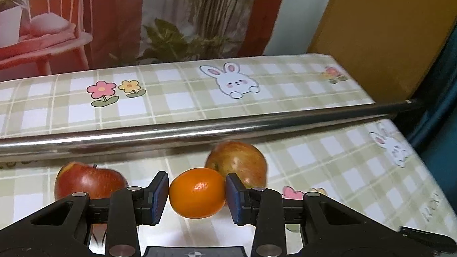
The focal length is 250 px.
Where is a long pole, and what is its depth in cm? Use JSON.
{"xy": [167, 134], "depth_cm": 25.8}
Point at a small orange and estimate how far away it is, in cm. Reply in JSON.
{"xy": [196, 193], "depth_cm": 13.3}
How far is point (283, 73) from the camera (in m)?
0.436
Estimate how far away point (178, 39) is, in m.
0.579
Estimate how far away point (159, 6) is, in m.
0.499
